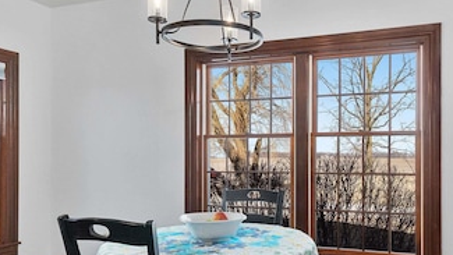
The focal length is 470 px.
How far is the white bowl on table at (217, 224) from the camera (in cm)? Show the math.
Endpoints: (180, 221), (246, 218)
Real size: about 33.7 cm
Size in the image = sqrt((246 - 180)^2 + (221 - 218)^2) = 66 px
Distance = focal length * real size / size in the image = 470 * 33.7 / 66 = 240.0 cm
